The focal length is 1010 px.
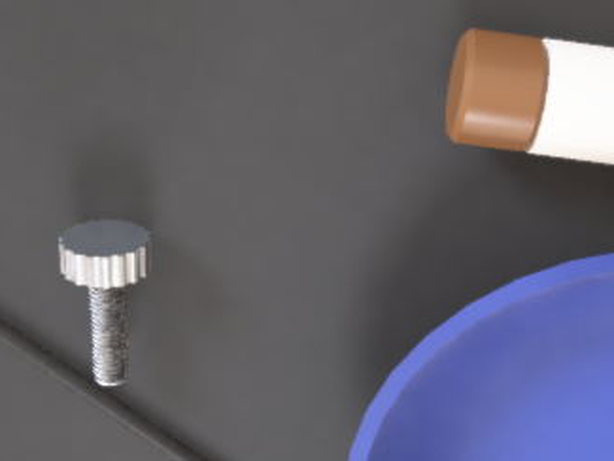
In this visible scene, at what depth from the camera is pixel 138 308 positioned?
0.175m

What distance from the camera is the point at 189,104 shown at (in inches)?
6.26

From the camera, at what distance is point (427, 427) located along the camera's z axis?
17.5 cm

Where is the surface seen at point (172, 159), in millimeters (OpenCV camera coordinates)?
(-22, -11, 163)

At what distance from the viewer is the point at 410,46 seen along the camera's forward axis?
0.154 meters

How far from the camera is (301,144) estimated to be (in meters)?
0.161

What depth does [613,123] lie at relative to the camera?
0.140 m

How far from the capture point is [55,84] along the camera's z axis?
0.520ft

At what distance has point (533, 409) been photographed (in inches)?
6.93
